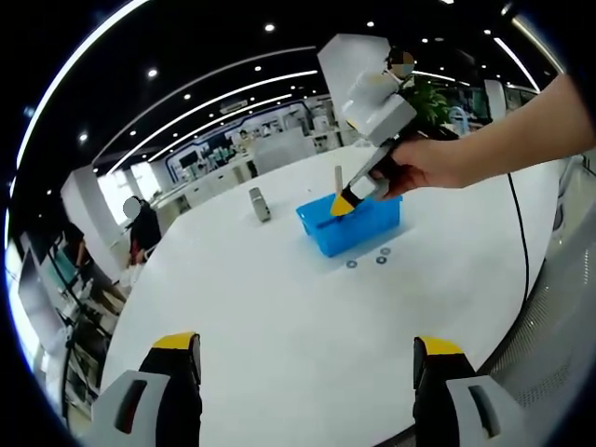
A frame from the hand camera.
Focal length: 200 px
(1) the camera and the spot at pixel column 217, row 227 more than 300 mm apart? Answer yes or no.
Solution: yes
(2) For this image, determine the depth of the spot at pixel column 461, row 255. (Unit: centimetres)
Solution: 22.9 cm.
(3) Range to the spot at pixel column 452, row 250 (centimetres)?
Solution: Maybe 24.5 cm.
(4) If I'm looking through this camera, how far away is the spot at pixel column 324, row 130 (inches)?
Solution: 123.8 in from the camera.
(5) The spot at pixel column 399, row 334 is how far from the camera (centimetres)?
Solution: Roughly 18.0 cm from the viewpoint.
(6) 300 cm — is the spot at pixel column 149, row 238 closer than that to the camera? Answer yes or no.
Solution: yes
